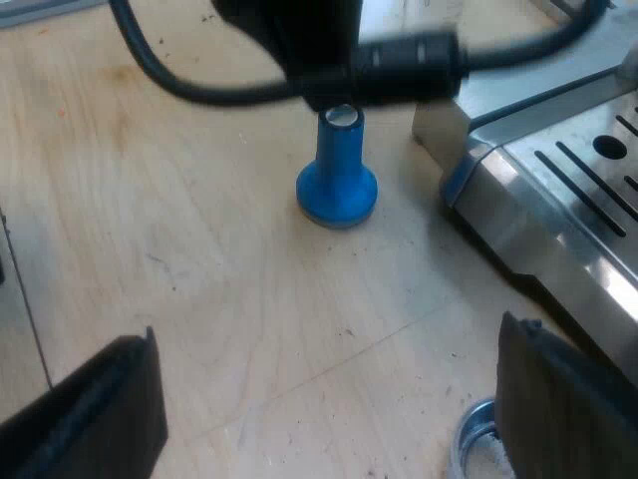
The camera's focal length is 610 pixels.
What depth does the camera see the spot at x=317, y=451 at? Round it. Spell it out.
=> Twenty-nine centimetres.
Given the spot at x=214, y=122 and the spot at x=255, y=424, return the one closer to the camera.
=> The spot at x=255, y=424.
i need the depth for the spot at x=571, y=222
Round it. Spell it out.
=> Thirty-one centimetres.
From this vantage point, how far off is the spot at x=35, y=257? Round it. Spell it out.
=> Thirty-five centimetres.
